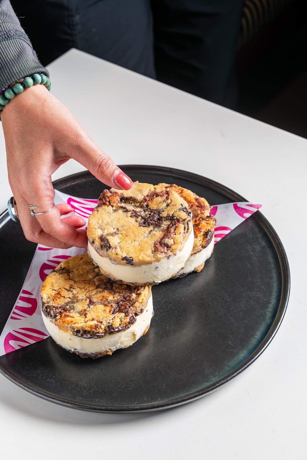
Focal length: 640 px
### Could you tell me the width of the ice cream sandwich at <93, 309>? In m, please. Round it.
Best guess: 0.09 m.

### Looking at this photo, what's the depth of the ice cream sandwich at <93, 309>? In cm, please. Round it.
50 cm, roughly.

